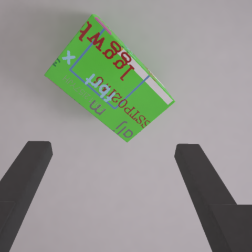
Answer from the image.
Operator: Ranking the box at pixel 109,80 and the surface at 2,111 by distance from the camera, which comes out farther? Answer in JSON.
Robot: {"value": "surface at 2,111"}
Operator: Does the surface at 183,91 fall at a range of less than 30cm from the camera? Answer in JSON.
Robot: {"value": true}
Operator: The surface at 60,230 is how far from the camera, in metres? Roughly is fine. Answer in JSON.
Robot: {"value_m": 0.36}
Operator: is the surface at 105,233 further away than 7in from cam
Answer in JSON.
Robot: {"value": true}
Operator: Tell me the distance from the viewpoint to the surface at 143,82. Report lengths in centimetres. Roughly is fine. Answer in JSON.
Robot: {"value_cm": 17}
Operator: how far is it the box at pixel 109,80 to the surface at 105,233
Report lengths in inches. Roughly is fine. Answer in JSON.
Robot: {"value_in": 12}
